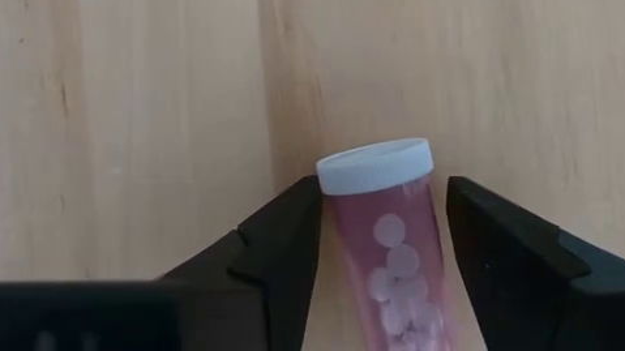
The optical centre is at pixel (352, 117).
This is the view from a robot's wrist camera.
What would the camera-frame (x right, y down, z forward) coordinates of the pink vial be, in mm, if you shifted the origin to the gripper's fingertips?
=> (-3, 13, -11)
